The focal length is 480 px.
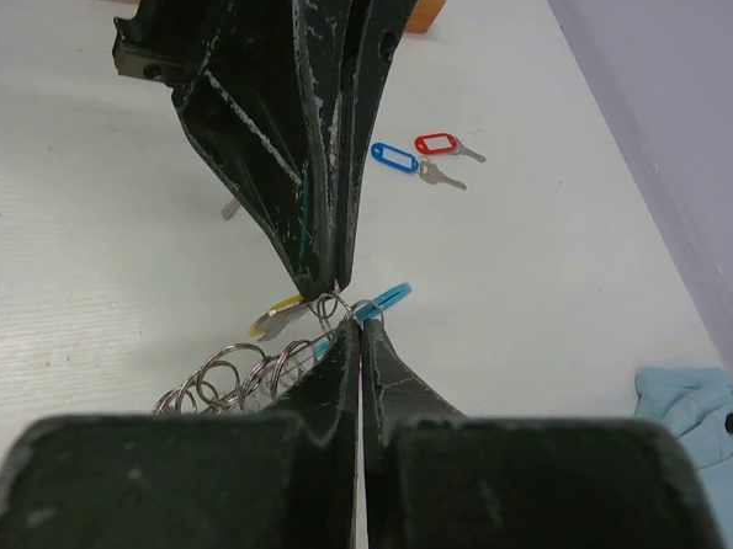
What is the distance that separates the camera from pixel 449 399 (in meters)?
0.368

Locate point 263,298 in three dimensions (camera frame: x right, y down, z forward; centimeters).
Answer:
(-7.3, 1.7, 33.9)

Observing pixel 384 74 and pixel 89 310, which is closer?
pixel 384 74

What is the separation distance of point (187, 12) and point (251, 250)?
0.216m

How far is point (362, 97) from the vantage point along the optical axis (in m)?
0.146

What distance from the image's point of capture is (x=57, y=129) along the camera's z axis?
1.072 ft

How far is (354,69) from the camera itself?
0.142 meters

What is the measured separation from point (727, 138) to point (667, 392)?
308mm

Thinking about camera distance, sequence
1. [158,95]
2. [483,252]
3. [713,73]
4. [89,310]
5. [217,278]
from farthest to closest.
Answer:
1. [713,73]
2. [483,252]
3. [158,95]
4. [217,278]
5. [89,310]

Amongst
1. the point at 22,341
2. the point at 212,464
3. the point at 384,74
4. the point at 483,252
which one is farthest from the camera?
the point at 483,252

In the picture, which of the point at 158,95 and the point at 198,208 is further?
the point at 158,95

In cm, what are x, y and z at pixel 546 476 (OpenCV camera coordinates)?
(1.2, 1.4, 3.2)

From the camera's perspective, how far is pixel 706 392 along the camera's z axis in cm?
42.5

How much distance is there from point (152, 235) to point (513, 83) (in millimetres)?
467

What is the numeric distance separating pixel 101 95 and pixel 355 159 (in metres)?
0.294

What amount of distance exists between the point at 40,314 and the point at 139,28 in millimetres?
202

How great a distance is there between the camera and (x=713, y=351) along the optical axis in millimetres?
532

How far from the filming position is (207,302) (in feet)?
1.053

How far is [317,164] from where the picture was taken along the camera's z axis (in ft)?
0.453

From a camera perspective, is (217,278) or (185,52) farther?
(217,278)

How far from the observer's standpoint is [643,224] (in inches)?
22.76

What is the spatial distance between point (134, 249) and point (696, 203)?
1.995 feet

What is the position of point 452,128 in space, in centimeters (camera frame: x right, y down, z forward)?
(9.0, -15.3, 50.3)
